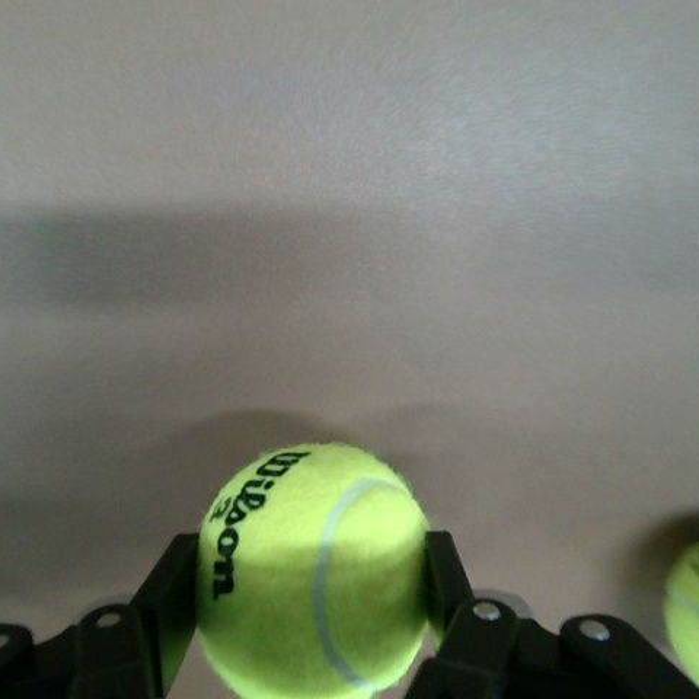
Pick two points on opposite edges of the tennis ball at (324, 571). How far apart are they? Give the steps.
True size ≈ 5.4 cm
Edges: (198, 571), (423, 571)
Size in the image = 423 − 198 = 225 px
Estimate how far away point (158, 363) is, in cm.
18.7
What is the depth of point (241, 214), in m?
0.176
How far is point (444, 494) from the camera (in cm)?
20.6
